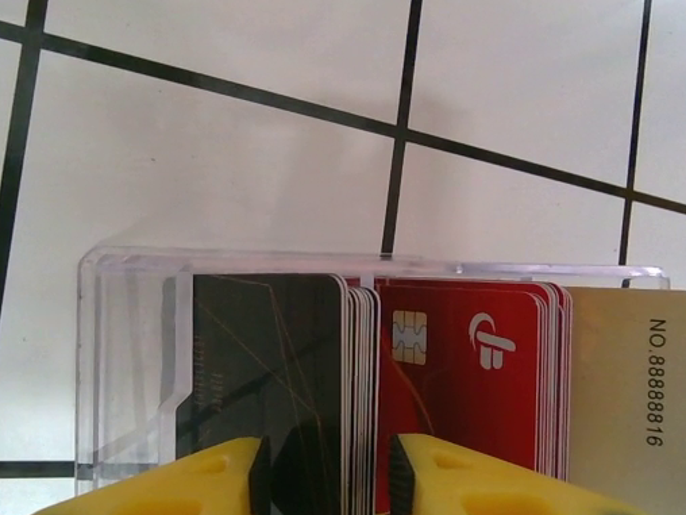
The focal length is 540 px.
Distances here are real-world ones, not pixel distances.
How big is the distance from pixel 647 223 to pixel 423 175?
102 mm

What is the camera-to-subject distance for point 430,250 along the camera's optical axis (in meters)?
0.167

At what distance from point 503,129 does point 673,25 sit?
0.097 m

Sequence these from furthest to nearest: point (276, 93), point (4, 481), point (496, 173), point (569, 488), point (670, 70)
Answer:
point (670, 70), point (496, 173), point (276, 93), point (4, 481), point (569, 488)

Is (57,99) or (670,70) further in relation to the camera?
(670,70)

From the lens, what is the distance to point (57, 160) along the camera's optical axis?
12.3 cm

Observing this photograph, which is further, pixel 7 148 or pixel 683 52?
pixel 683 52

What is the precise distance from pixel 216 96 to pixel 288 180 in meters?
0.029

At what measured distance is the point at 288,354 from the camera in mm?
91

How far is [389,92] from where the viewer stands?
0.527ft

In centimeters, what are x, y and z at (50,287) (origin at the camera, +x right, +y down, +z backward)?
(-6.9, 0.7, -12.2)

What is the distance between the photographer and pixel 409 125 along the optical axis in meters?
0.164

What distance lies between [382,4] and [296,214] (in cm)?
6.9

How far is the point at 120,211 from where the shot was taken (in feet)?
0.423

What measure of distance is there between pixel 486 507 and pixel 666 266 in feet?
0.593

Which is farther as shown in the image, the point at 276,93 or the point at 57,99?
the point at 276,93

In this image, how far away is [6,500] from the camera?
0.386 ft

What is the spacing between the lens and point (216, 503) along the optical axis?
0.219 ft

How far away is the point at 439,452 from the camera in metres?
0.082

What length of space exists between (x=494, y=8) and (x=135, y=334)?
150mm

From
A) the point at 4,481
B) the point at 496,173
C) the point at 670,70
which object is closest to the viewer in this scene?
the point at 4,481

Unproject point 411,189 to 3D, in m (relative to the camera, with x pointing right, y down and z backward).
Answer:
(0.021, -0.020, -0.164)

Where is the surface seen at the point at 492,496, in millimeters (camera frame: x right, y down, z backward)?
(20, 31, -70)
